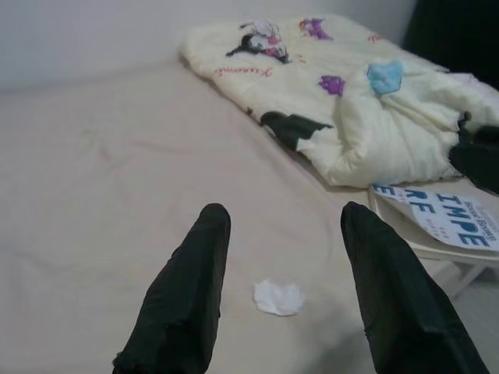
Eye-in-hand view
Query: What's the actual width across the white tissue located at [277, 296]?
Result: 47 mm
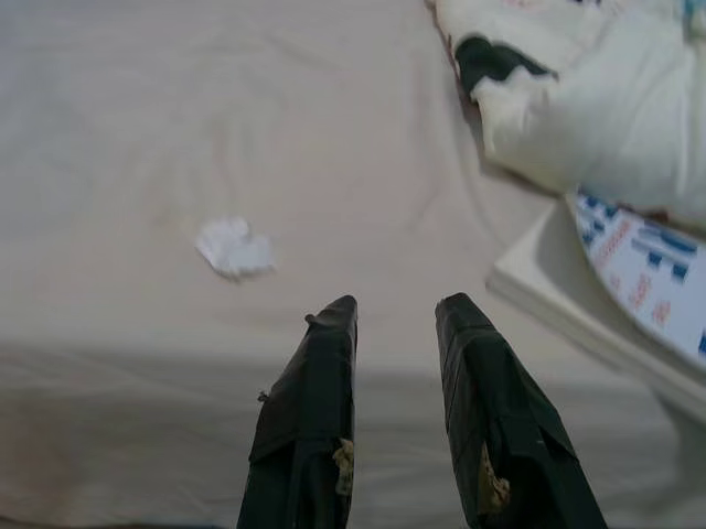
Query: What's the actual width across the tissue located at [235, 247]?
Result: 52 mm
